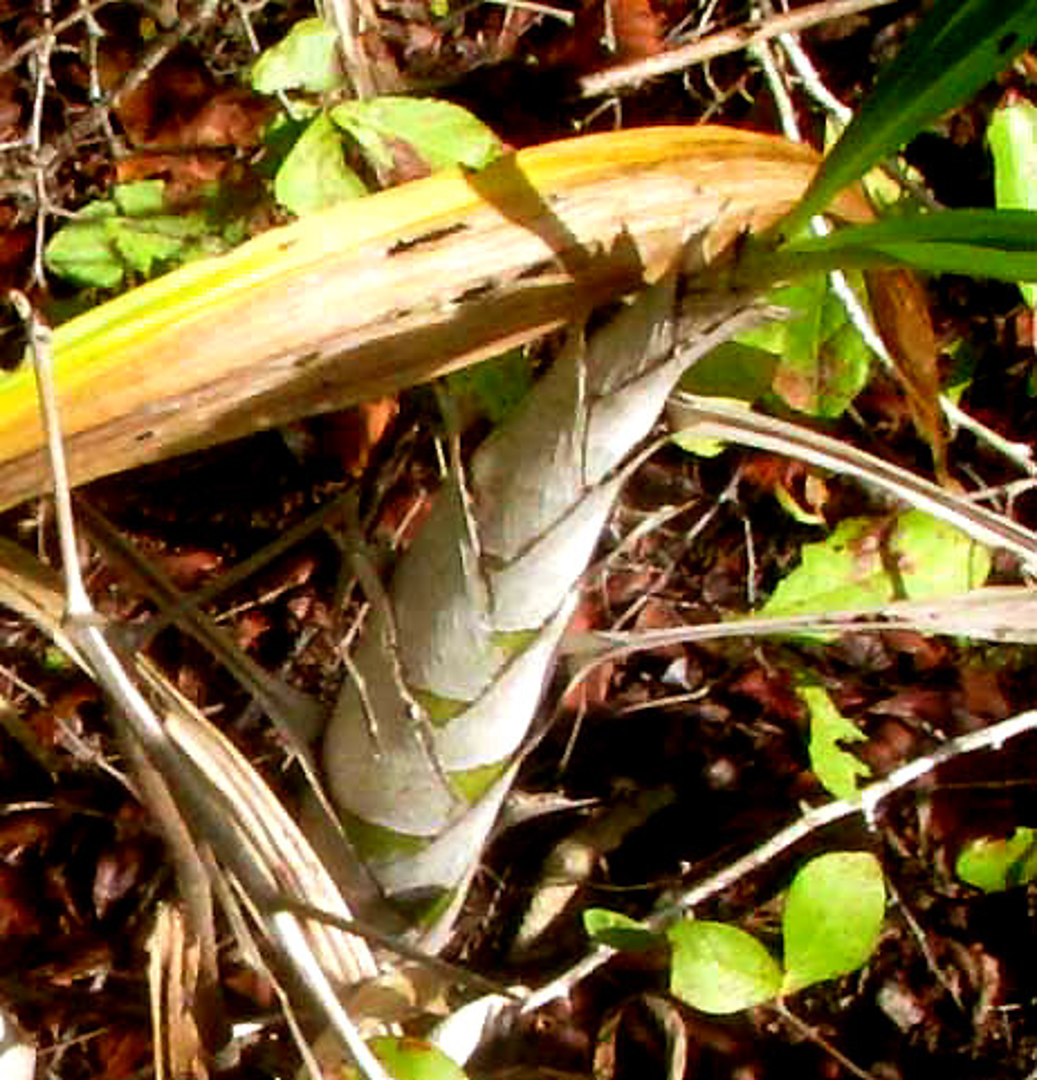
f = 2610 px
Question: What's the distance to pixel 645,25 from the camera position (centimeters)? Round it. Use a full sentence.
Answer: The range from the camera to pixel 645,25 is 58 cm.

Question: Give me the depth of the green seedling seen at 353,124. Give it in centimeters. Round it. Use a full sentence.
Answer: From the lens, the green seedling seen at 353,124 is about 46 cm away.

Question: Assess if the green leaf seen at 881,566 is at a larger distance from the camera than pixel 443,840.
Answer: yes

